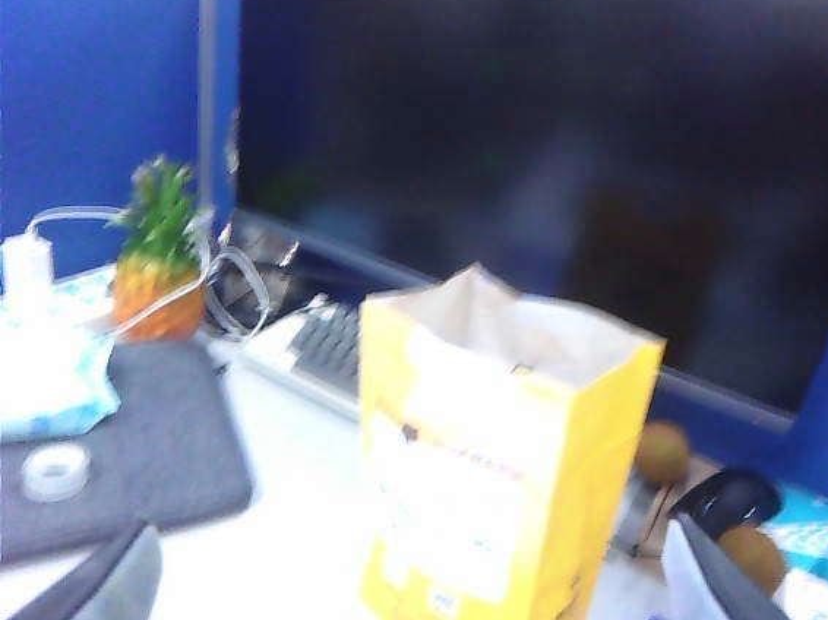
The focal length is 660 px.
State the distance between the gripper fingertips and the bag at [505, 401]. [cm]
~26.9 cm.
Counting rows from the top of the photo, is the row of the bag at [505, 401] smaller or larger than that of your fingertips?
Smaller.
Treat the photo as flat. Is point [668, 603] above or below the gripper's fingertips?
Below.
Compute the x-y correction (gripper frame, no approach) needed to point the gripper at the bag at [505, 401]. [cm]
Right by 2.0 cm and down by 16.9 cm.
